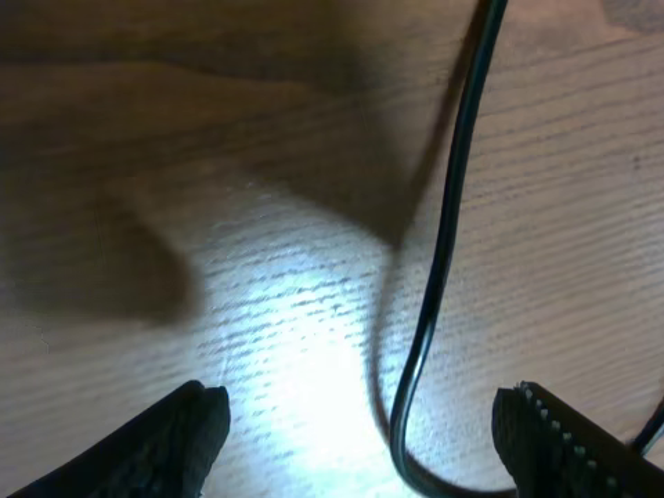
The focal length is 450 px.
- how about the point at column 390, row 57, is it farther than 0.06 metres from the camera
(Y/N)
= Y
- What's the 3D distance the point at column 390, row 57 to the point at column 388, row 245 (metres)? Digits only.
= 0.046
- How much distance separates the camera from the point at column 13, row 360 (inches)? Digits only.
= 4.2
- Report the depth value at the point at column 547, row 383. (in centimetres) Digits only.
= 15.2
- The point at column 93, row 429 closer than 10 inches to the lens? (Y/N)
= Y
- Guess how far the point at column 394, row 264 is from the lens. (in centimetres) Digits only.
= 12.2
